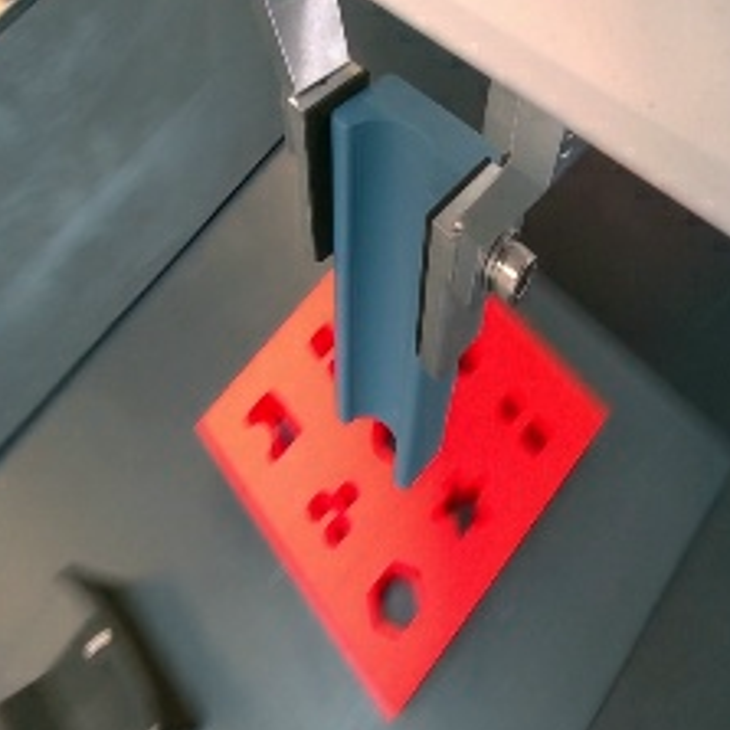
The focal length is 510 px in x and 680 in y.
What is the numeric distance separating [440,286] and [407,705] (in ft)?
1.118

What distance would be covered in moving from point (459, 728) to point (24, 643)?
1.209ft

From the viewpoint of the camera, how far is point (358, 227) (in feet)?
0.483

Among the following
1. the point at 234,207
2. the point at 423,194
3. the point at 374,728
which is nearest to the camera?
the point at 423,194

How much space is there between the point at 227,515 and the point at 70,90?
337 millimetres

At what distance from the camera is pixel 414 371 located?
15.5 centimetres

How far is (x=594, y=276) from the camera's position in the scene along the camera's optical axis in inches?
17.23

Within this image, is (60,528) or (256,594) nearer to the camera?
(256,594)

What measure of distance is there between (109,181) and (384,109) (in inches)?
18.12

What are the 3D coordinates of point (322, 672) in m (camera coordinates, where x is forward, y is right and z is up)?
(0.397, -0.033, -0.182)

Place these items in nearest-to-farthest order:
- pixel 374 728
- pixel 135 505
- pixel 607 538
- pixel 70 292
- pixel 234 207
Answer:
pixel 374 728 < pixel 607 538 < pixel 135 505 < pixel 70 292 < pixel 234 207

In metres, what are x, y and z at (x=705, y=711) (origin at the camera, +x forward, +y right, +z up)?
(0.319, 0.218, -0.166)

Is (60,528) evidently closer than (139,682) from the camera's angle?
No

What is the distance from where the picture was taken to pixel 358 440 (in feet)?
1.319

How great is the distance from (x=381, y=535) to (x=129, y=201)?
0.357 m

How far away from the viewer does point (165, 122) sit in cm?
52.0

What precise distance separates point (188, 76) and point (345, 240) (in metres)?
0.460

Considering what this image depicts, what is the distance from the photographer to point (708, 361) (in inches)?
15.43

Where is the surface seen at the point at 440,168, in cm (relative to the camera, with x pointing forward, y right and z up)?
(12.3, 1.8, 3.5)

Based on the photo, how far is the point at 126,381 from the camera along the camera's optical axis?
50.0 centimetres

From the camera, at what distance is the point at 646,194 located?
373 mm

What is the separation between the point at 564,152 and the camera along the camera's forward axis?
94 mm

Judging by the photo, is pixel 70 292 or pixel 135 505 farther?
pixel 70 292
